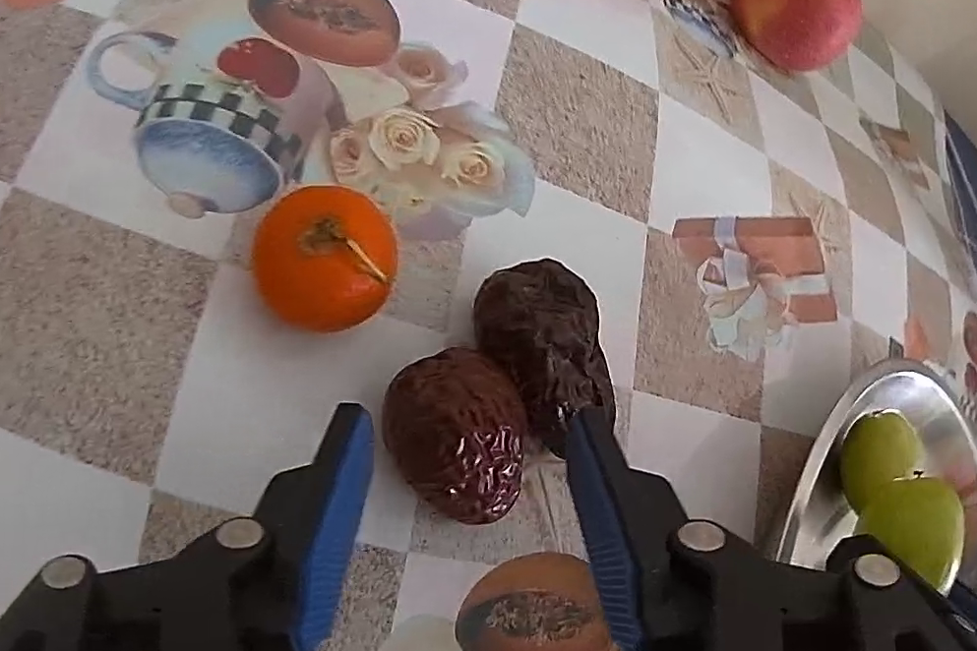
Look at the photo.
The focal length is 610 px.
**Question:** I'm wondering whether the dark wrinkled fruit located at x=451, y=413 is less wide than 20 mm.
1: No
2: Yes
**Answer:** 1

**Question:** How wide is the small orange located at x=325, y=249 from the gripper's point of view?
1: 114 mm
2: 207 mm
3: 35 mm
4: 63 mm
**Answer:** 3

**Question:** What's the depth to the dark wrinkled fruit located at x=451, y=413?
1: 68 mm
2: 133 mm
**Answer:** 2

